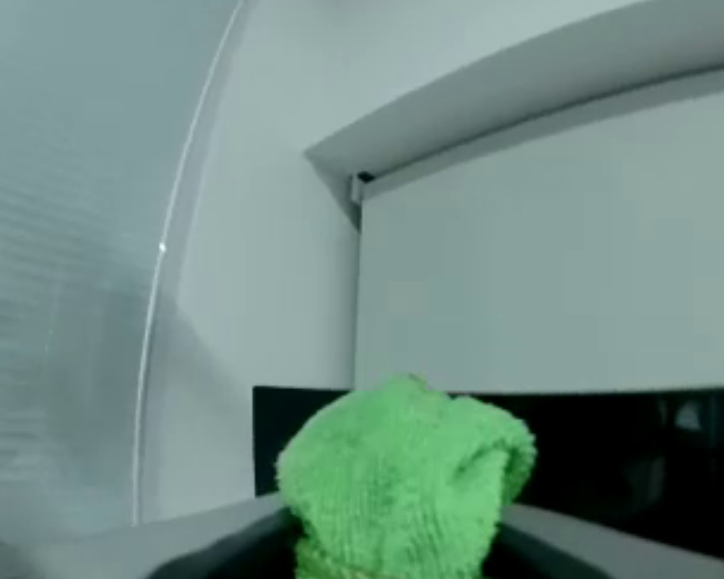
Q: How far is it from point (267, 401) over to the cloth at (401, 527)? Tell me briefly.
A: Somewhere around 38.2 cm.
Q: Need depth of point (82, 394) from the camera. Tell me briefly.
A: The depth is 47.1 cm.
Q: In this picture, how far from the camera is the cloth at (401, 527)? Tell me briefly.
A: Depth: 6.2 cm.
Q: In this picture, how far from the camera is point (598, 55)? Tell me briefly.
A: Approximately 50.6 cm.
